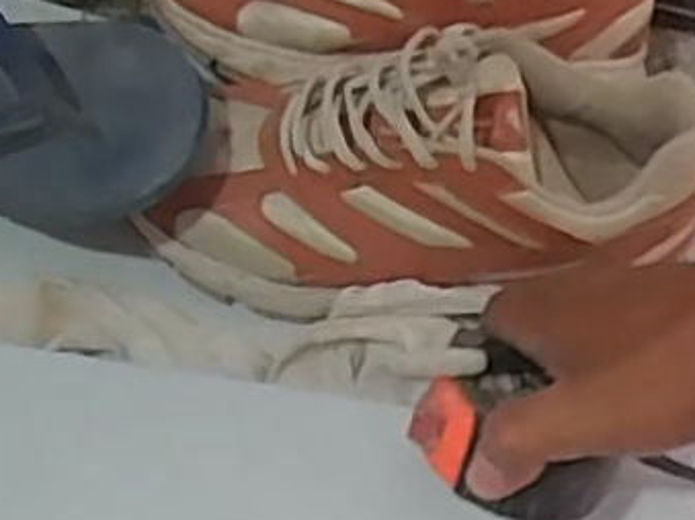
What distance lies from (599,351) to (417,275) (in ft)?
0.454

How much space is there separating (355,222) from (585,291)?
123 millimetres

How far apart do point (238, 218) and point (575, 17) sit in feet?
0.721

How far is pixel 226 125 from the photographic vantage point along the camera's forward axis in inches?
23.02

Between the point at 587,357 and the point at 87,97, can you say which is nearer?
the point at 587,357

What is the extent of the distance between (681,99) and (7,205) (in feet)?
1.016

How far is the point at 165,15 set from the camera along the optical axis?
2.036 feet

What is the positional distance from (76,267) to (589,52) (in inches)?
11.76

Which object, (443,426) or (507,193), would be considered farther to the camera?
(507,193)

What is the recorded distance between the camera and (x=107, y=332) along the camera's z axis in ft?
1.886

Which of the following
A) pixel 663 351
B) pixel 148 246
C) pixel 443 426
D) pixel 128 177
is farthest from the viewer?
pixel 148 246

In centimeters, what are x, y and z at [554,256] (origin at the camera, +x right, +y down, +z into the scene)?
(9.2, -0.2, 56.7)

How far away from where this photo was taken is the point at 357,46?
2.099 ft

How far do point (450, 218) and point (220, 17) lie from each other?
163mm

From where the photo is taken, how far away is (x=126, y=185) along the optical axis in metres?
0.530

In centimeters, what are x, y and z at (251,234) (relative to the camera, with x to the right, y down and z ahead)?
(-4.5, -1.2, 57.5)

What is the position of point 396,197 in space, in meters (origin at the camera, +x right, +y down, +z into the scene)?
(0.022, -0.028, 0.556)

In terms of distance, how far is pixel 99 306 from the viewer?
578 millimetres

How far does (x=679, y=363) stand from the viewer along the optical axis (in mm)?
433

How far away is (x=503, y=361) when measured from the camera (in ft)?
1.663

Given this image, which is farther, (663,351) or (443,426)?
(443,426)

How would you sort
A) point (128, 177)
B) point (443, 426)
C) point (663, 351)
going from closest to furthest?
point (663, 351) < point (443, 426) < point (128, 177)

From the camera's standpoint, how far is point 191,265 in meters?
0.590
